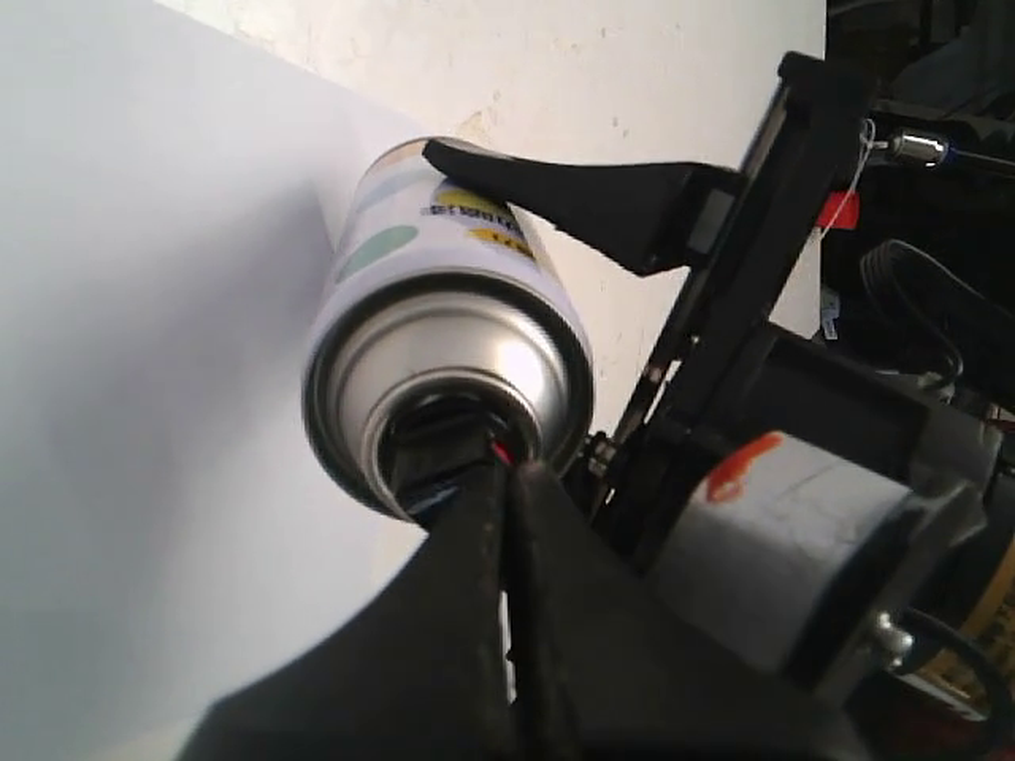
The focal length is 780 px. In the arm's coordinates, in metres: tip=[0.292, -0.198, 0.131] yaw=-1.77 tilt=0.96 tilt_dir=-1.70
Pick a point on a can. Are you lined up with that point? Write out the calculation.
Can: at (454, 340)
Spot straight below the gripper: (37, 369)
Offset right in the picture ≈ 0.016 m
Offset up in the picture ≈ 0.026 m
Picture right, in the arm's axes = (cos(yaw), sin(yaw)) = (cos(-1.77), sin(-1.77)) = (-0.198, -0.980)
Picture up, in the arm's axes = (-sin(yaw), cos(yaw)) = (0.980, -0.198)
Move = offset right × picture right + offset up × picture up = 0.016 × (-0.198, -0.980) + 0.026 × (0.980, -0.198) = (0.022, -0.021) m
Target = tip + move = (0.292, -0.198) + (0.022, -0.021) = (0.314, -0.219) m
Length of the move = √(0.022² + (-0.021)²) = 0.030 m
Lined up (within 0.02 m)? 0.030 ≥ 0.02, so no
